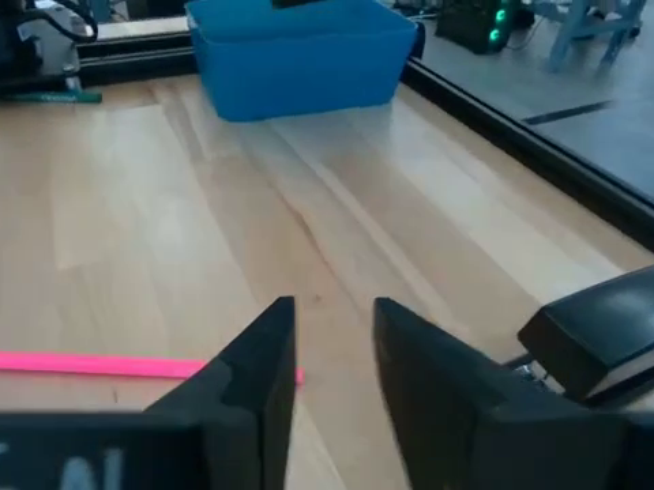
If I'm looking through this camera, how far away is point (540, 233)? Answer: 11.5 inches
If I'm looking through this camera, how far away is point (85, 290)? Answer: 8.8 inches
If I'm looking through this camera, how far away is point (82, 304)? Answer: 8.6 inches
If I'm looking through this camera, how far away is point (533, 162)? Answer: 13.8 inches
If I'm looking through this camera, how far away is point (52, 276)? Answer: 9.0 inches
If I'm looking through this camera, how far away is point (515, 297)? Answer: 9.8 inches
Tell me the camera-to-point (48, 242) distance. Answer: 9.7 inches
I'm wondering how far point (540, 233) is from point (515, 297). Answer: 2.6 inches
